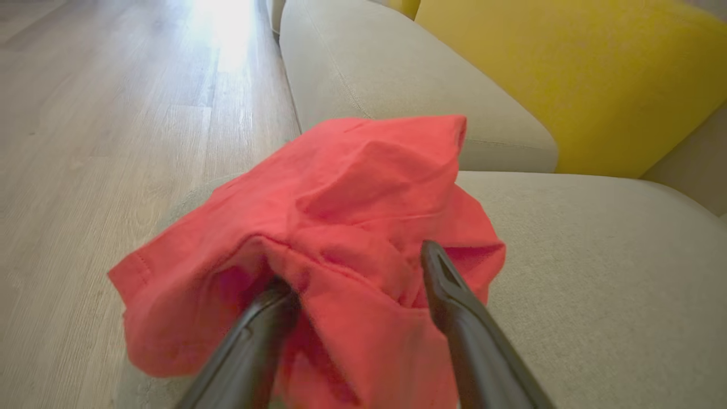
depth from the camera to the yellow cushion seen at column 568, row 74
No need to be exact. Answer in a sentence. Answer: The z-distance from the camera to the yellow cushion seen at column 568, row 74 is 69 centimeters.
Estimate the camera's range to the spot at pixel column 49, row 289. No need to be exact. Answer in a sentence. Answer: Relative to the camera, the spot at pixel column 49, row 289 sits at a depth of 47 centimeters.
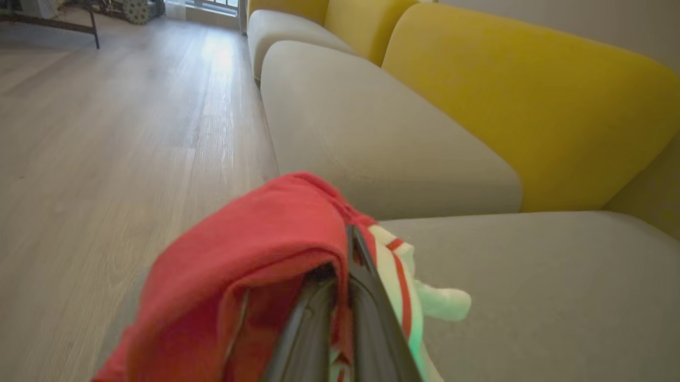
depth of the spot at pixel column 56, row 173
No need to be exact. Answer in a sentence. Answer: The z-distance from the camera to the spot at pixel column 56, row 173 is 73 centimeters.
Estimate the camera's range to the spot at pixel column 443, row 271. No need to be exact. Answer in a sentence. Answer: Relative to the camera, the spot at pixel column 443, row 271 sits at a depth of 29 centimeters.
